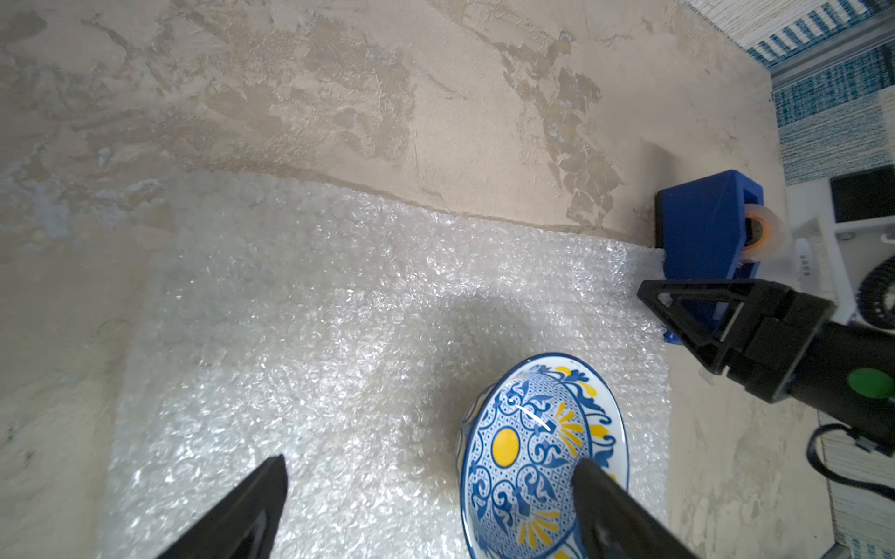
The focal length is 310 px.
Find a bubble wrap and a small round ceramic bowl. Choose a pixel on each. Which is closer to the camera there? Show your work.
Bubble wrap: at (337, 309), depth ≈ 17.5 cm
Small round ceramic bowl: at (542, 420), depth ≈ 21.7 cm
Compare the depths: 17.5 < 21.7
Closer: bubble wrap
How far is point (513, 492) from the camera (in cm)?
20.8
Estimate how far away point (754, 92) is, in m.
0.46
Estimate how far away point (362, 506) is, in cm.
17.3
